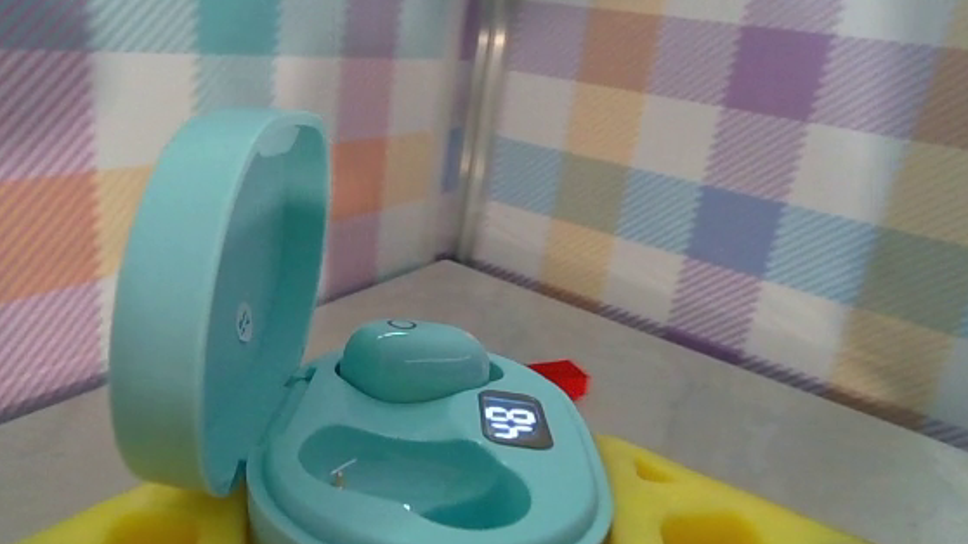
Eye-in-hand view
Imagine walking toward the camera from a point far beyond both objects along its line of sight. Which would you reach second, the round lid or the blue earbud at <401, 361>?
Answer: the round lid
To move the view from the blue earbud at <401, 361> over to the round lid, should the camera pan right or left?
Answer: left
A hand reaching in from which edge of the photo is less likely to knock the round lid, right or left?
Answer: right
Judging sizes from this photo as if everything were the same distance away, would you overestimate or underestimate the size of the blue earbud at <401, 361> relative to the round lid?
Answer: underestimate
